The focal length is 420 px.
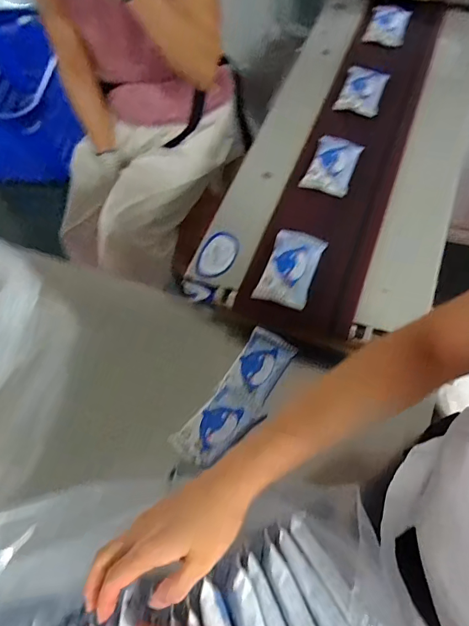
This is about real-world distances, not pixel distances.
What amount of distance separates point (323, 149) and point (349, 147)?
5.3 centimetres

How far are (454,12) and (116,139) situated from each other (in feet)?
3.027

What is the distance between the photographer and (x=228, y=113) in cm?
112.7

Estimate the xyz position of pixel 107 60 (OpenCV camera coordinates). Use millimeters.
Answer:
(-266, -546, 1038)

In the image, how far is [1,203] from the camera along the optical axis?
1978 mm

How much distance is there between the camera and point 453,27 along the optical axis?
1122 mm

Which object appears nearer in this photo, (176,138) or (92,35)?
(92,35)

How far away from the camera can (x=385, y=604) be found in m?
0.298

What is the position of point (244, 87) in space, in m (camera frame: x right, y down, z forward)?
(0.039, -0.567, 1.153)

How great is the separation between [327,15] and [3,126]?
1.375 meters

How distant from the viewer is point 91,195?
123.0 centimetres

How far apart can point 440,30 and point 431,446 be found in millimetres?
1145

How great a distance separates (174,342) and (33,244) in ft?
4.241

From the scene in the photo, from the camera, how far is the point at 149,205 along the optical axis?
106.9cm

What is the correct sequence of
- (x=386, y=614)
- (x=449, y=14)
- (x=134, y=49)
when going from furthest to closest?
1. (x=449, y=14)
2. (x=134, y=49)
3. (x=386, y=614)

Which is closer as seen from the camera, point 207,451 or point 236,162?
point 207,451

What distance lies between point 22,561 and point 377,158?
115.3cm

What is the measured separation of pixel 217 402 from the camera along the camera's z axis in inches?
27.55

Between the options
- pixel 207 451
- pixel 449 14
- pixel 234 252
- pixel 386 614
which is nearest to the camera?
pixel 386 614

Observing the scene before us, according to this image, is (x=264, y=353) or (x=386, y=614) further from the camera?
(x=264, y=353)

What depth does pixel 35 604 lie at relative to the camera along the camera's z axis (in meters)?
0.410

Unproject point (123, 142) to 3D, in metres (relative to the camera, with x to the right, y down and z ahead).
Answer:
(-0.271, -0.427, 1.187)

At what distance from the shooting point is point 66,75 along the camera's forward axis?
109.1 cm
